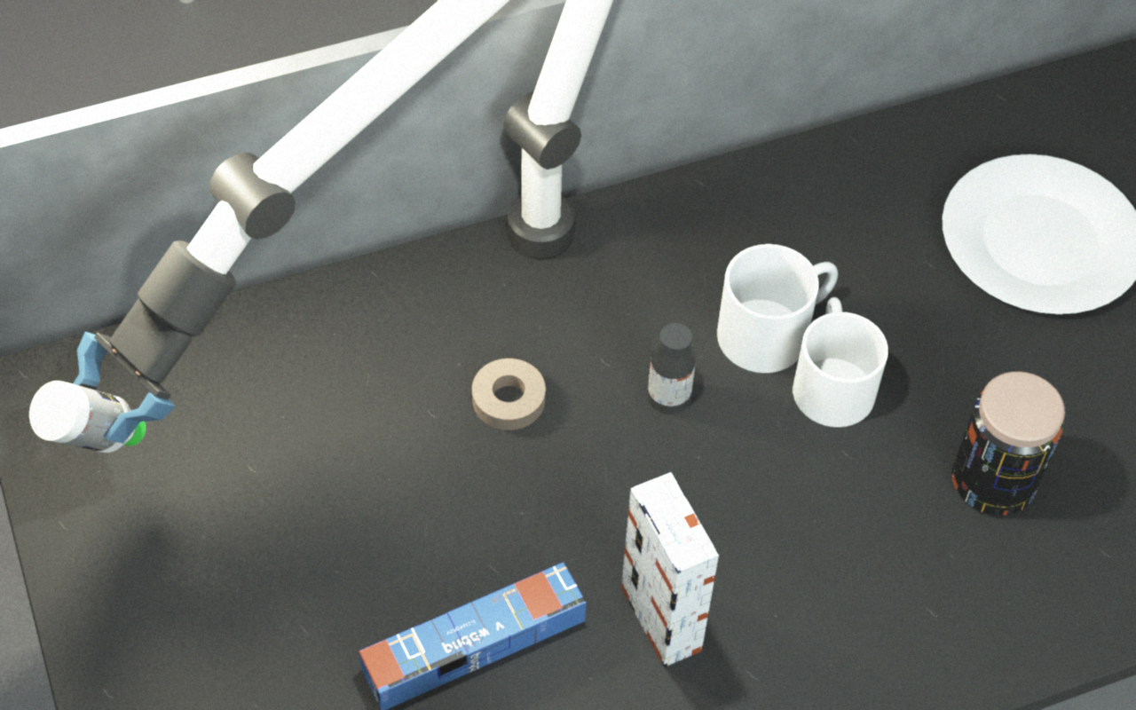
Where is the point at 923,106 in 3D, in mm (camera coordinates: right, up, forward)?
(389, 273, 2104)

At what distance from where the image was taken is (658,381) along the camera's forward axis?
1.830m

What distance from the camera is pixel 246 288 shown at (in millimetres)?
1943

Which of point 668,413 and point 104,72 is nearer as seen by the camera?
point 668,413

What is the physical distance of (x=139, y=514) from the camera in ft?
5.878

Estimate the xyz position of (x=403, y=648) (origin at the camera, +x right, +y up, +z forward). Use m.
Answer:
(-0.144, -0.256, 1.677)

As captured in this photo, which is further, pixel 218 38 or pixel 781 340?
pixel 218 38

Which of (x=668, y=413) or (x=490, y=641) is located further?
(x=668, y=413)

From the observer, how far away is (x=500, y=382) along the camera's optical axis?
6.148ft

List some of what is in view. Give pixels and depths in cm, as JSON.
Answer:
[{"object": "bottle", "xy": [672, 370], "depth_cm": 180.8}]

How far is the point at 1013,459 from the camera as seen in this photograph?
1724 mm

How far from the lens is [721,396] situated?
6.172ft

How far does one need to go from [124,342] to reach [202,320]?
7.4cm

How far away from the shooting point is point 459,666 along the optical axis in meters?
1.686

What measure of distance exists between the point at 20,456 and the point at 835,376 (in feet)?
2.591

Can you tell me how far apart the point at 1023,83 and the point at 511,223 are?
0.610m

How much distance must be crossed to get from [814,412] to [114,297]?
69.9 cm

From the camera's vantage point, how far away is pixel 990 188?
202.6cm
